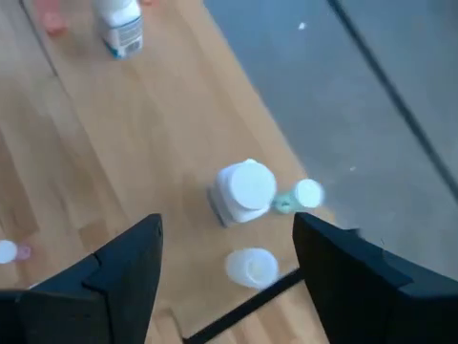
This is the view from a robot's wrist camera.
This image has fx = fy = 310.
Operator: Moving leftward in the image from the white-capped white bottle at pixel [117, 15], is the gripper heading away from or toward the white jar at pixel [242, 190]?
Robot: away from
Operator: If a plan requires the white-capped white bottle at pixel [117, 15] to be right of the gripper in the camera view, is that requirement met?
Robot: no
